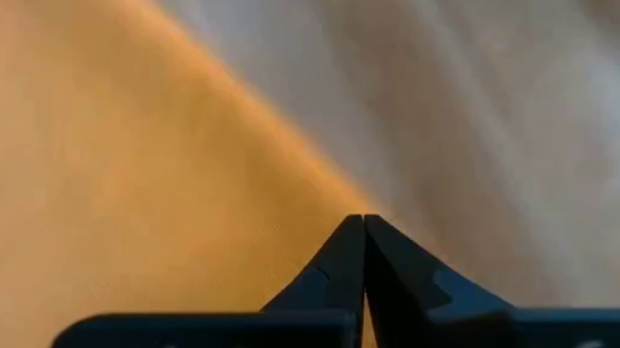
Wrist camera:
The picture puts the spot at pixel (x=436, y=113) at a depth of 135 mm.
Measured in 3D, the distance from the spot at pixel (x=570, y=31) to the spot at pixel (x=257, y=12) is 116 mm.
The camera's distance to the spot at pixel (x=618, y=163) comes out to 128 mm.
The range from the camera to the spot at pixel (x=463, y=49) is 138 mm.
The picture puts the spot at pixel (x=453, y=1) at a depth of 141 mm.
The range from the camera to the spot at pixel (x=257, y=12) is 146 mm.
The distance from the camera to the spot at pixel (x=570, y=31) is 136 mm.
